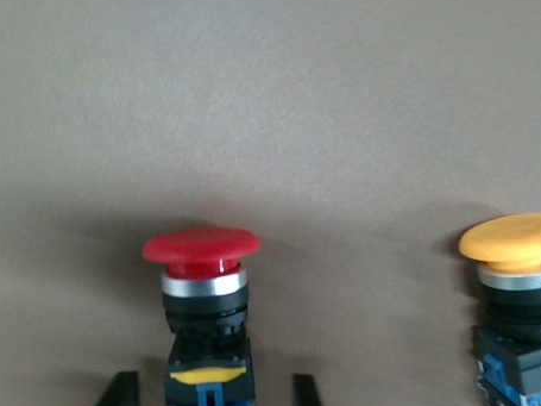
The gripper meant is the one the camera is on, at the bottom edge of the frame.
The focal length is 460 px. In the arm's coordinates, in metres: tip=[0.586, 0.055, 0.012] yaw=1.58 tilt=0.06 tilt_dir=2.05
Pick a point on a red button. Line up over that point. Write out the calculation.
Red button: pixel (202, 300)
Spot straight below the gripper: (217, 399)
Offset right in the picture ≈ -0.004 m
Offset up in the picture ≈ 0.040 m
Picture right, in the arm's axes = (cos(yaw), sin(yaw)) = (cos(1.58), sin(1.58)) = (-0.009, 1.000)
Picture up, in the arm's axes = (-sin(yaw), cos(yaw)) = (-1.000, -0.009)
Move = offset right × picture right + offset up × picture up = -0.004 × (-0.009, 1.000) + 0.040 × (-1.000, -0.009) = (-0.040, -0.004) m
Goal = tip + move = (0.586, 0.055) + (-0.040, -0.004) = (0.546, 0.051) m
Length of the move = √((-0.040)² + (-0.004)²) = 0.040 m
Lined up before moving (within 0.02 m)? 0.040 ≥ 0.02, so no
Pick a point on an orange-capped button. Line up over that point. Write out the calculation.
Orange-capped button: pixel (538, 312)
Spot straight below the gripper: (217, 399)
Offset right in the picture ≈ 0.110 m
Offset up in the picture ≈ 0.032 m
Picture right, in the arm's axes = (cos(yaw), sin(yaw)) = (cos(1.58), sin(1.58)) = (-0.009, 1.000)
Picture up, in the arm's axes = (-sin(yaw), cos(yaw)) = (-1.000, -0.009)
Move = offset right × picture right + offset up × picture up = 0.110 × (-0.009, 1.000) + 0.032 × (-1.000, -0.009) = (-0.033, 0.110) m
Goal = tip + move = (0.586, 0.055) + (-0.033, 0.110) = (0.553, 0.165) m
Length of the move = √((-0.033)² + 0.110²) = 0.115 m
Lined up before moving (within 0.02 m)? 0.115 ≥ 0.02, so no
